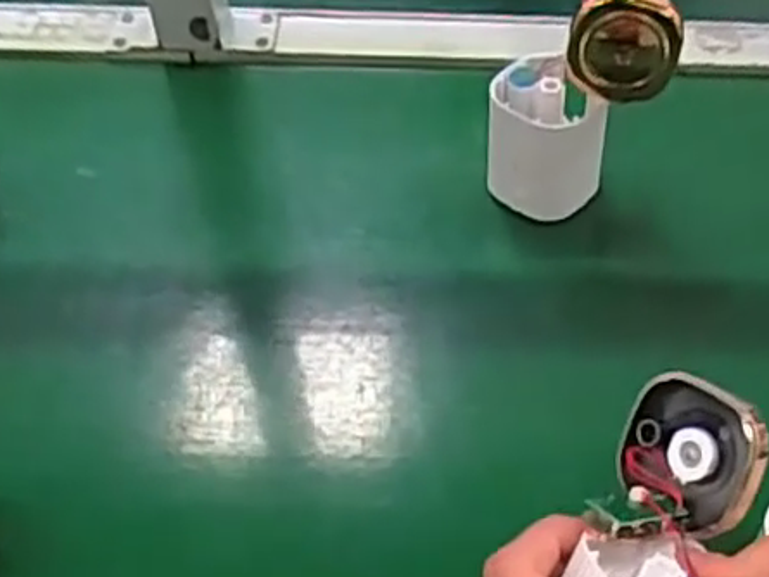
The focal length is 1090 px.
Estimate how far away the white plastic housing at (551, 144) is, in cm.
57.1
